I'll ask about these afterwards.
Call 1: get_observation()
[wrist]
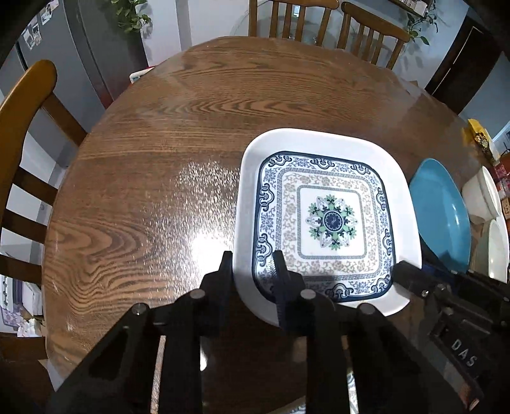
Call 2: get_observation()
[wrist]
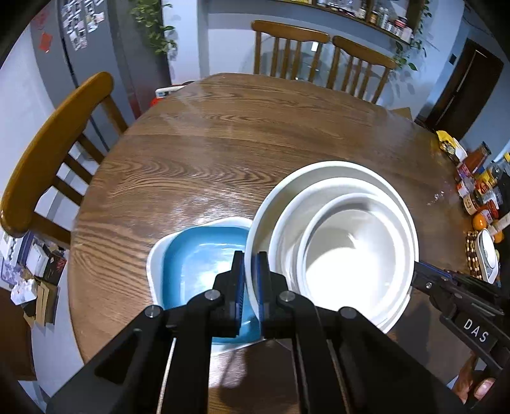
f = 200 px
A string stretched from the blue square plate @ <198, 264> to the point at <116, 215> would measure 15.9 cm.
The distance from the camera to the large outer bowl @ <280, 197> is 12.8 cm.
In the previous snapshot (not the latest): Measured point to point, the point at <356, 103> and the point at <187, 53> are 28.4 cm apart.
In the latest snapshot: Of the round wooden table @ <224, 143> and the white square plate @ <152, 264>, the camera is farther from the round wooden table.
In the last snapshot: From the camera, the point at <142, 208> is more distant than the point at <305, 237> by 14.4 cm.
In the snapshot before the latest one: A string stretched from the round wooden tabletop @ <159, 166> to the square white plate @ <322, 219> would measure 14.0 cm.
